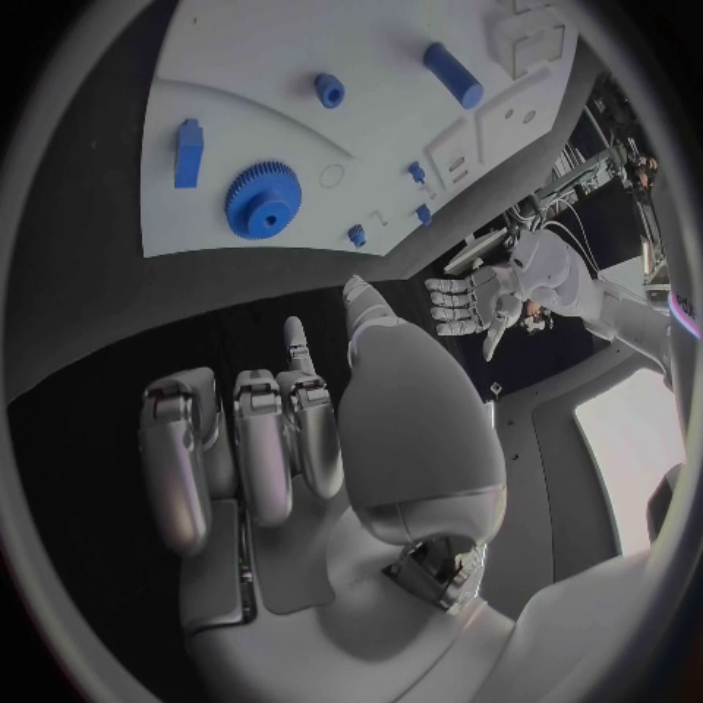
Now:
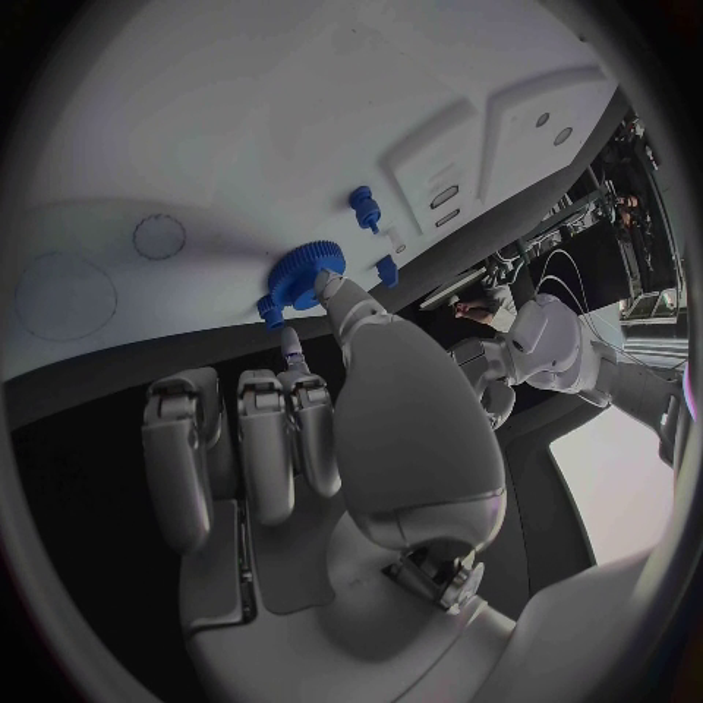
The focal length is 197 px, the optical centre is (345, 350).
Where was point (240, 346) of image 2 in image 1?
[319, 275]
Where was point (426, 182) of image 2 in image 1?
[446, 157]
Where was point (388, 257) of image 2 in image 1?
[424, 205]
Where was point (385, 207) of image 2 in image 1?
[426, 171]
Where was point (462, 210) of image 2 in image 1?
[469, 170]
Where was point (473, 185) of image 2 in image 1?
[475, 155]
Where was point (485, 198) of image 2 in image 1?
[485, 162]
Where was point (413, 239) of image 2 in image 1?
[441, 191]
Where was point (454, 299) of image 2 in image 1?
[478, 262]
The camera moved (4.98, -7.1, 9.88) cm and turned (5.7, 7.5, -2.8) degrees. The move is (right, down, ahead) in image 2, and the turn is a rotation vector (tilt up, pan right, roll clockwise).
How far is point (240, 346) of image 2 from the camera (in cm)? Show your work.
Same point in image 1: (319, 275)
Lens distortion: too large to triangulate
Depth: about 23.5 cm
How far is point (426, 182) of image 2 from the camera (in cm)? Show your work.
Same point in image 1: (446, 157)
Lens distortion: too large to triangulate
Depth: about 9.5 cm
